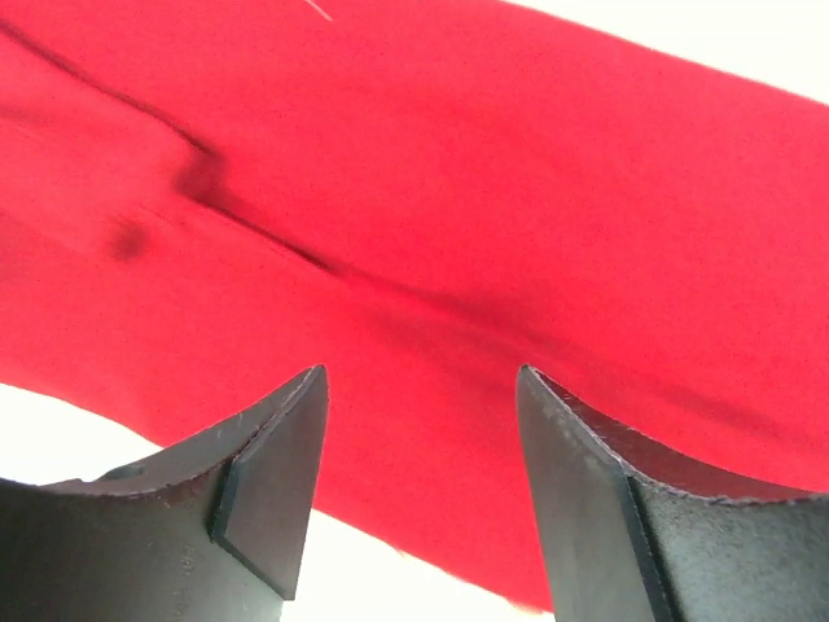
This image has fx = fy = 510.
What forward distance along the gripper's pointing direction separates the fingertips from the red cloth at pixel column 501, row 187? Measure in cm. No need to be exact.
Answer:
8 cm or so.
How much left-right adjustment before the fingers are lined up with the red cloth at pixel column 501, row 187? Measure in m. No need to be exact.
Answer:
0.03 m right, more or less.
